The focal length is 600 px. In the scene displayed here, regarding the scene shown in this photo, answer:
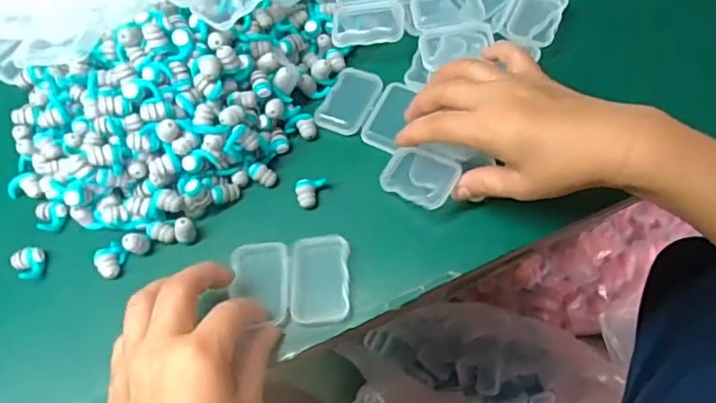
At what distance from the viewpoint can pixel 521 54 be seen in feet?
1.270

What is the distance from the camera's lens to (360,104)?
0.451 metres

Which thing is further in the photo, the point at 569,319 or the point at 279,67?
the point at 569,319

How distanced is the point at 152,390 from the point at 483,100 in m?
0.239

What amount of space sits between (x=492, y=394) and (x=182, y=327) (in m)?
0.613

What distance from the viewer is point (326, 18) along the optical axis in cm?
47.0

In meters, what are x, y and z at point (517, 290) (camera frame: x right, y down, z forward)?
(0.274, 0.152, 1.006)

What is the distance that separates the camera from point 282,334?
1.256ft

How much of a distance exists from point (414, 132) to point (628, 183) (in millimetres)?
136

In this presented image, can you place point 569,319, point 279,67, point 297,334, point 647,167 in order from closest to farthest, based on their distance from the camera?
point 647,167, point 297,334, point 279,67, point 569,319

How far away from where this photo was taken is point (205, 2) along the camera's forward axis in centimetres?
43.3

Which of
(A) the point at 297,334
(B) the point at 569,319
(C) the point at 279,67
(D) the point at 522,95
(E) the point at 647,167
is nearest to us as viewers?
(E) the point at 647,167

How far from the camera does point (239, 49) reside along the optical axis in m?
0.438

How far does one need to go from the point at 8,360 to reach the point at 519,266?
2.483 ft

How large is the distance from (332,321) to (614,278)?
0.744 metres

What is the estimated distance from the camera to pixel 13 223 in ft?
1.475

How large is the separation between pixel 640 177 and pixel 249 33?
0.956ft

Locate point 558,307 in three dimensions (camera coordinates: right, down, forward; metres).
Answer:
(0.339, 0.178, 0.979)

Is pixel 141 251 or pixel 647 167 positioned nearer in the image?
pixel 647 167

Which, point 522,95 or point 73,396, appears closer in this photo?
point 522,95

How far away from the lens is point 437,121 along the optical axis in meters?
0.368

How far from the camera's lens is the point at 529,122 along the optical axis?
33.5 centimetres

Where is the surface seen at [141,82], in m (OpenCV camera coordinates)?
(-0.140, -0.079, 0.409)
